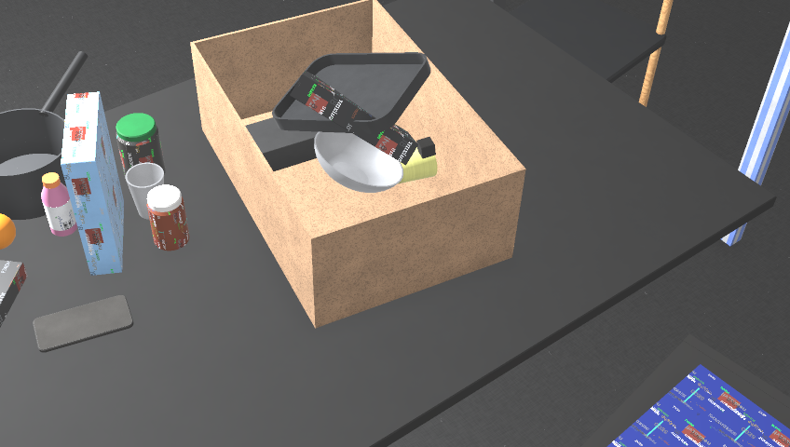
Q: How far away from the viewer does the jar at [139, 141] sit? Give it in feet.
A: 6.3 ft
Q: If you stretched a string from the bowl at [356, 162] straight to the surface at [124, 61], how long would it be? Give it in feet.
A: 6.8 ft
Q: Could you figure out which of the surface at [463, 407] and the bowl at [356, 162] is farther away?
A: the surface at [463, 407]
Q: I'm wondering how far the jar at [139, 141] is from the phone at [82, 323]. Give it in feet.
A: 1.2 ft
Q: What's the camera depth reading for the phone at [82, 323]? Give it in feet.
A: 5.7 ft
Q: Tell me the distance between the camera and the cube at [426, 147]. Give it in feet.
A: 6.4 ft
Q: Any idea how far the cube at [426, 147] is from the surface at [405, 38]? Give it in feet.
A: 0.8 ft
